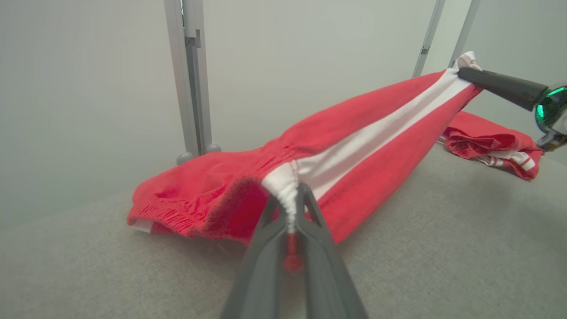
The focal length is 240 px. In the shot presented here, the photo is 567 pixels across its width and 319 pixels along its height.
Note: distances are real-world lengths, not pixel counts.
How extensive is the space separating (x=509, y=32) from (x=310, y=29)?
0.783 meters

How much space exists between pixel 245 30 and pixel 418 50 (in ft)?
2.795

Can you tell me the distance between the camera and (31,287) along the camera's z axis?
6.33 inches

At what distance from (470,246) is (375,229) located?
9.2 centimetres

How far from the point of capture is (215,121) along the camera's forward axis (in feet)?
2.014

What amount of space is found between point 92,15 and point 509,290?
626mm

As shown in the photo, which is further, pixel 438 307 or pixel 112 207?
pixel 112 207

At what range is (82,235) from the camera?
209 mm

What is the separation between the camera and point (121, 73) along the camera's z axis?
449mm

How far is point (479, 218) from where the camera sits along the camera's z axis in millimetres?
259

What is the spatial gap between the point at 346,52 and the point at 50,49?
2.341 ft

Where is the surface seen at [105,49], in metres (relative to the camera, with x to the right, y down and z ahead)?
(-0.297, -0.184, 0.421)

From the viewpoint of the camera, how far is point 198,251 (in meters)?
0.196

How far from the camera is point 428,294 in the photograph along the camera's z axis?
0.168 meters

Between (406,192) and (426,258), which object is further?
(406,192)

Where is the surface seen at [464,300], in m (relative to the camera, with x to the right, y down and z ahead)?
(0.136, 0.106, 0.166)

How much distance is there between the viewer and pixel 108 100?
0.451m

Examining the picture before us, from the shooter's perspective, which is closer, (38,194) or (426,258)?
(426,258)

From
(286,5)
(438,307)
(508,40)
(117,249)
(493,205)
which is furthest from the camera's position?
(508,40)

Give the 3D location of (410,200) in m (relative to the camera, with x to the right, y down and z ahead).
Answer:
(0.150, 0.048, 0.277)

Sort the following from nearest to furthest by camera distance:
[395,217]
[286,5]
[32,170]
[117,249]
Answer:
[117,249] → [395,217] → [32,170] → [286,5]

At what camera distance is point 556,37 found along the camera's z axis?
727 millimetres

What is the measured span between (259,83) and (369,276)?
0.560 m
